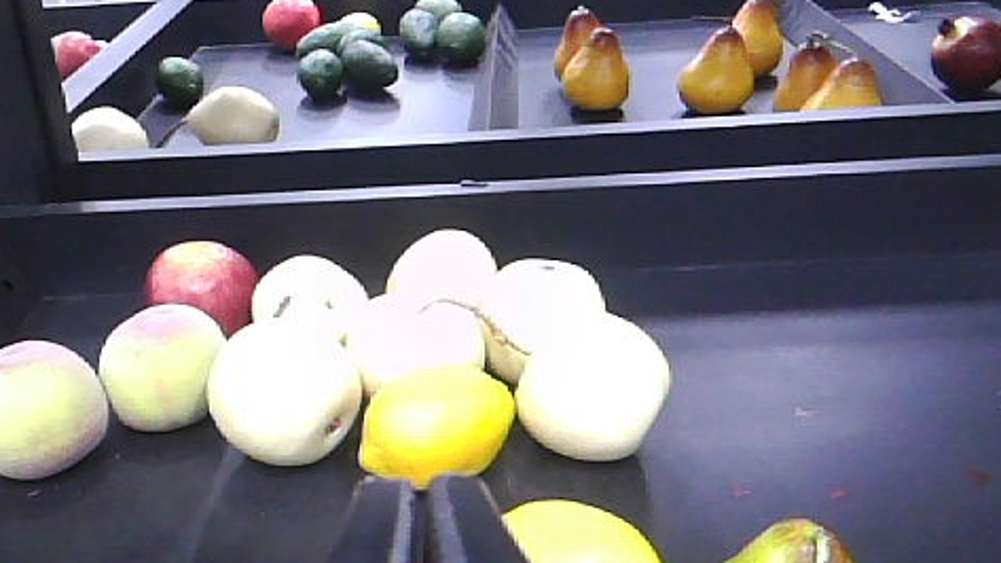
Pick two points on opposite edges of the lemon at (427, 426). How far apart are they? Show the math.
Actual span: about 7.8 cm
Opposite edges: (362, 426), (508, 426)
Span in pixels = 508 - 362 = 146 px
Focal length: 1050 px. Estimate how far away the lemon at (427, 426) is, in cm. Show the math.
Distance from the camera = focal length * actual span / span in pixels = 1050 * 7.8 / 146 = 56.1 cm
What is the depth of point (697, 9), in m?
1.522
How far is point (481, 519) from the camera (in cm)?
10.6
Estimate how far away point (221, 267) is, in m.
0.708
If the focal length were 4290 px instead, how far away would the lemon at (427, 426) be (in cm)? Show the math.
Distance from the camera = focal length * actual span / span in pixels = 4290 * 7.8 / 146 = 229.2 cm
